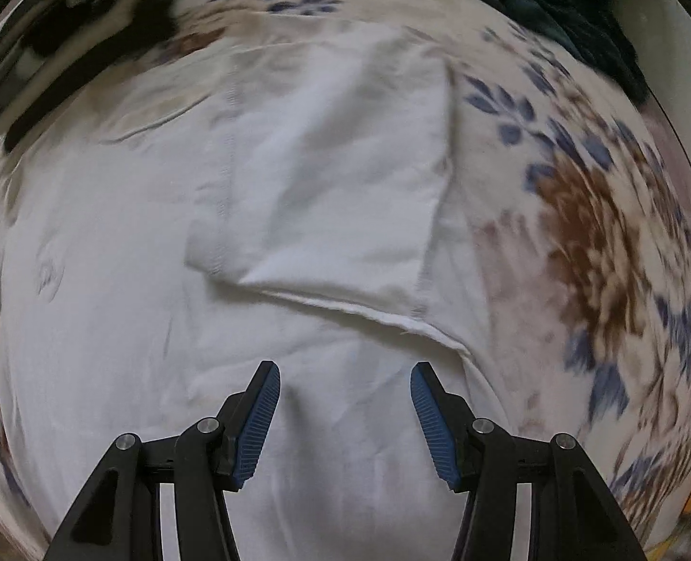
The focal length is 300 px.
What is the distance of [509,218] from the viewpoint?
18.3 centimetres

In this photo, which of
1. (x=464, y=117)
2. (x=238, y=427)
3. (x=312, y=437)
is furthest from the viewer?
(x=464, y=117)

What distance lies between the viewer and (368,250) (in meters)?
0.157

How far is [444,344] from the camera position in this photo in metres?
0.148

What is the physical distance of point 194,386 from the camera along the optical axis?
141mm

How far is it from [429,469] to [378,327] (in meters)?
0.093

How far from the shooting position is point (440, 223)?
0.541 feet

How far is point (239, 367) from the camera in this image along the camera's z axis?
0.145m

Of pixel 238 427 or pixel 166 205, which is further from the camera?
pixel 166 205

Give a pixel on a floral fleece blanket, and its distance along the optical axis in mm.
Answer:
[586,235], 187 mm

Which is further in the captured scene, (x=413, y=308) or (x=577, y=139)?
(x=577, y=139)

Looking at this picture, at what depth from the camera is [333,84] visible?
17.0cm

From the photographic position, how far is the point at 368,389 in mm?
149

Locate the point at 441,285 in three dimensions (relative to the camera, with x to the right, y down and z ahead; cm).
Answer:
(5.3, 0.3, 15.7)

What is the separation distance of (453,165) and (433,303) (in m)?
0.103

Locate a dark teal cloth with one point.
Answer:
[586, 24]

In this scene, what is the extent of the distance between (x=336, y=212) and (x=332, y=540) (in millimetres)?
198

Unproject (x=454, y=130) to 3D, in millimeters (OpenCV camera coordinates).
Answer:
(83, -115, 193)

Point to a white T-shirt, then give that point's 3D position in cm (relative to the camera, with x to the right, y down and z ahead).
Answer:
[164, 302], at (-10.6, 1.2, 14.9)

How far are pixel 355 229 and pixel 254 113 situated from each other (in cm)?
10.8
